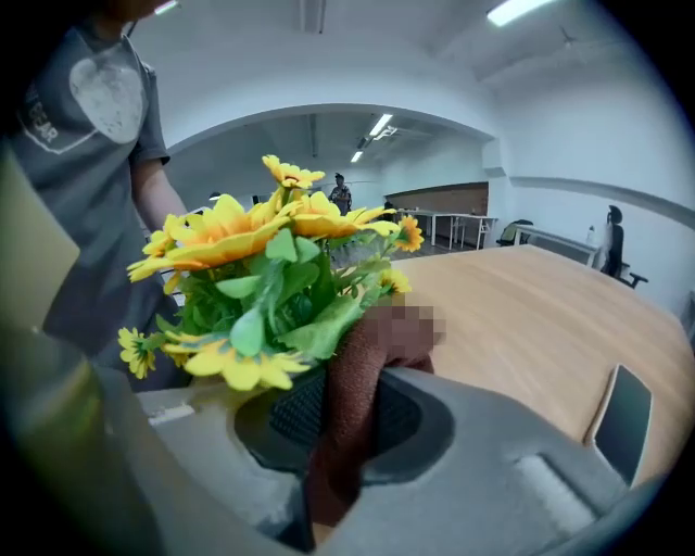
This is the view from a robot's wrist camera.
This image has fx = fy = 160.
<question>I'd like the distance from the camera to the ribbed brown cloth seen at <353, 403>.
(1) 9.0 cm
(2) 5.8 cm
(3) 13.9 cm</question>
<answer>(1)</answer>
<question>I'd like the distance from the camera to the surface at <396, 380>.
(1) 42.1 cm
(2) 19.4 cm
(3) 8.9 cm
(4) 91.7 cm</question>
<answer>(3)</answer>
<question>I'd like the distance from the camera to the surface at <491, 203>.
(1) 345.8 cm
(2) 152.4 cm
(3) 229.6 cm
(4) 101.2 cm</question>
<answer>(3)</answer>
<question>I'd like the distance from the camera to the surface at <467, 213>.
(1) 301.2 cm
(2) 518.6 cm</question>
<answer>(1)</answer>
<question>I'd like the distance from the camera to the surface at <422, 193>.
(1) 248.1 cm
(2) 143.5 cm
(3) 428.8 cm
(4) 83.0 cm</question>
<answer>(3)</answer>
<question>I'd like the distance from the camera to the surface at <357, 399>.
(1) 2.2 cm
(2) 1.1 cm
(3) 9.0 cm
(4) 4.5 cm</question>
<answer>(3)</answer>
